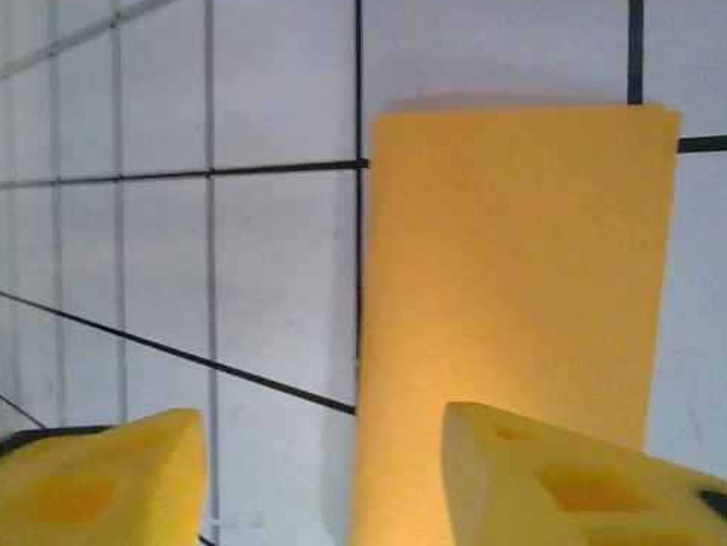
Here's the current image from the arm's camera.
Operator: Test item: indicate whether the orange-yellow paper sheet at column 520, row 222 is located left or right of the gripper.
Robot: right
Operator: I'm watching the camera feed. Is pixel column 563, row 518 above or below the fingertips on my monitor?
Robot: below
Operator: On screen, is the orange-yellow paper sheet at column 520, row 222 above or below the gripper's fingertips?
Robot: above
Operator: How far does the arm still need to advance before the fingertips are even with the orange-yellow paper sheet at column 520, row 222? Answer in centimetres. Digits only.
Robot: 9.7
